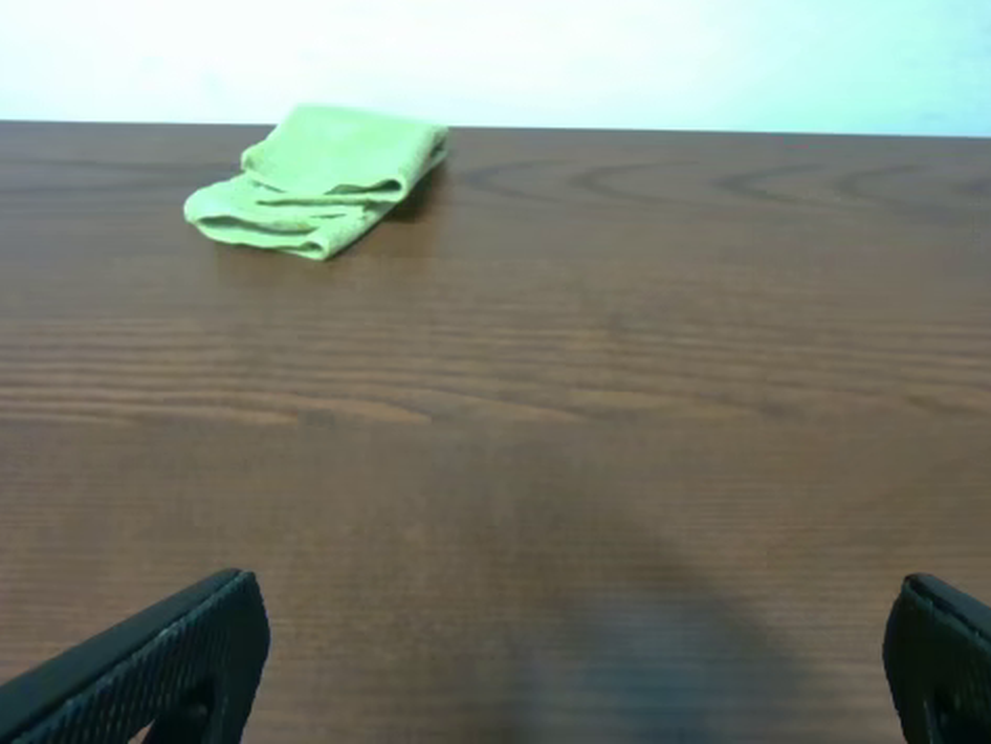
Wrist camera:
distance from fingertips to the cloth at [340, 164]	425 millimeters.
